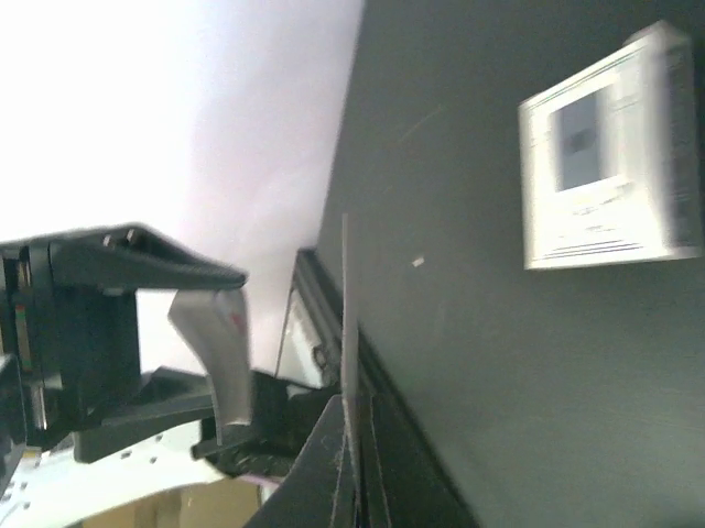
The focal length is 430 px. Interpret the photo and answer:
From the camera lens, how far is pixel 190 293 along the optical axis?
0.193m

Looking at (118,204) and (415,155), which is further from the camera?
(118,204)

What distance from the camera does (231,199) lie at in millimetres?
607

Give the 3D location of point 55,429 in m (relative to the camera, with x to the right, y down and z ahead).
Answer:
(-0.135, 0.076, 0.197)

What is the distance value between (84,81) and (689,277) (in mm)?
578

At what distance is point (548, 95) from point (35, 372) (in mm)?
271

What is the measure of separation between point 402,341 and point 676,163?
249 millimetres

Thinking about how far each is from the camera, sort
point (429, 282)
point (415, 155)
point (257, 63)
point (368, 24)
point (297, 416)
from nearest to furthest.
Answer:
point (429, 282), point (415, 155), point (297, 416), point (368, 24), point (257, 63)

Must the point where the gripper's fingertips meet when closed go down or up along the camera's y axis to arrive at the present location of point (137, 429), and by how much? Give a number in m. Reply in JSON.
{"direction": "down", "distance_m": 0.045}

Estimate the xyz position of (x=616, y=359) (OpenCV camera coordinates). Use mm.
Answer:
(120, 42, 191)

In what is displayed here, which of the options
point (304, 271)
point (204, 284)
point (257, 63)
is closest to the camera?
point (204, 284)

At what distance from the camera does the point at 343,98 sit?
59.2 cm

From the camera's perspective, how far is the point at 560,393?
0.720 ft

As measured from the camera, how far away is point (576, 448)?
209mm

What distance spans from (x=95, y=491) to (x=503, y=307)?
36.2 cm

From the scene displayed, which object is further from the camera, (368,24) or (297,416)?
(368,24)

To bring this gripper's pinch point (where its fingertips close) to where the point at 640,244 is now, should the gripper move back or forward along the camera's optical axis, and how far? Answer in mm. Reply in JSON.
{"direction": "forward", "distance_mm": 70}

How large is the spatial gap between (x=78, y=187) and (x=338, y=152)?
0.328 meters

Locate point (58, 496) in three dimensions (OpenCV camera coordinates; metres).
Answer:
(-0.241, 0.193, 0.355)

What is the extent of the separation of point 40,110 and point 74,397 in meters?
0.435

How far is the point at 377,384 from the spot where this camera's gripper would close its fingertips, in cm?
33.3

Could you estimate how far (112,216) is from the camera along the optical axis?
0.565 meters

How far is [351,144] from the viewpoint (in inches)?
19.59

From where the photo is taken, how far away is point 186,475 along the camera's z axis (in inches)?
14.53

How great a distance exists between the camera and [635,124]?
0.168m

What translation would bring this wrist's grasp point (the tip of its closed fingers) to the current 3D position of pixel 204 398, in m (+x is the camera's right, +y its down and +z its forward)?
(-0.076, 0.035, 0.123)

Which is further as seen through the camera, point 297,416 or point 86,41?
point 86,41
